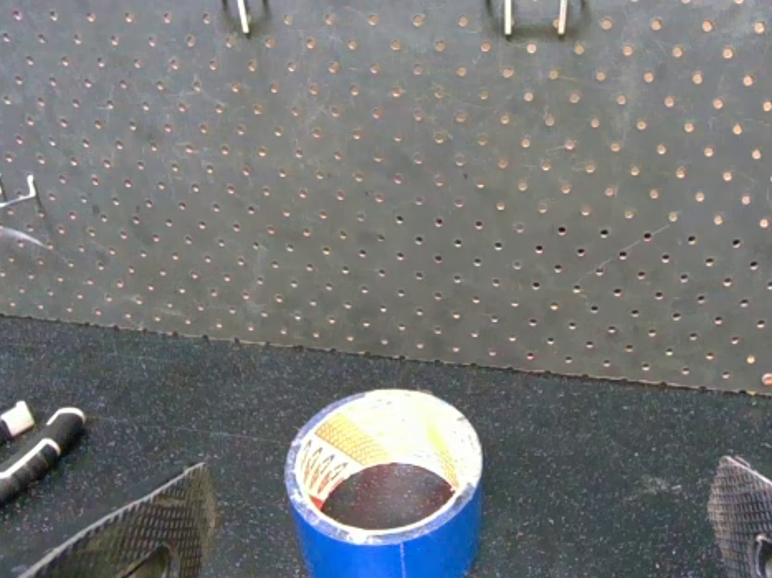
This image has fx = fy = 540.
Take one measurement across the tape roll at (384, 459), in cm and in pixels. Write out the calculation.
Actual span ≈ 8.0 cm
Edge pixels: (288, 492), (480, 492)
Apparent span = 480 − 288 = 192 px
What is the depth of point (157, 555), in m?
0.081
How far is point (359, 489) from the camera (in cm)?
28.1
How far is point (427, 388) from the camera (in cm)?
36.0
